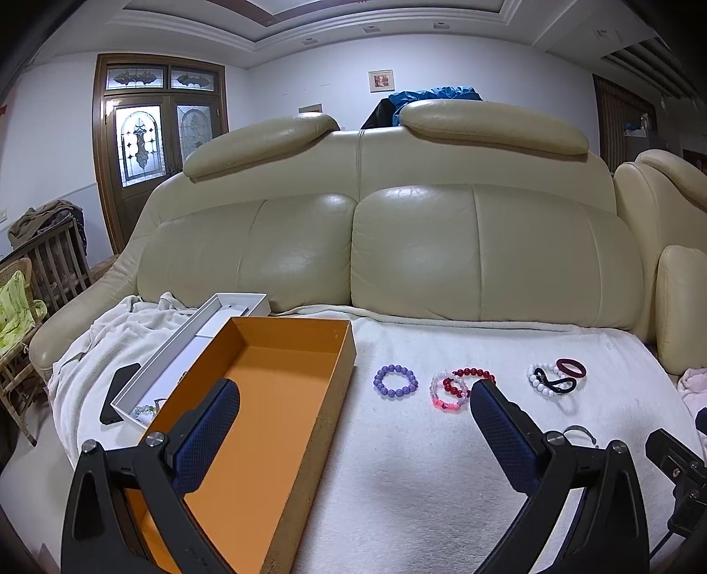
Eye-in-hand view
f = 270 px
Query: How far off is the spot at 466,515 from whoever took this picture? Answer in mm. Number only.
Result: 174
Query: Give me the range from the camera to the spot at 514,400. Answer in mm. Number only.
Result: 280
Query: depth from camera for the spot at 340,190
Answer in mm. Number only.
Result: 619
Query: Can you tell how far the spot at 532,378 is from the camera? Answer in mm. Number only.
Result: 296
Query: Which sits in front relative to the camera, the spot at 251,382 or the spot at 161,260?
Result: spot at 251,382
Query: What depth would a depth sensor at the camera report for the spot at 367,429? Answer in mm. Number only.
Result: 280
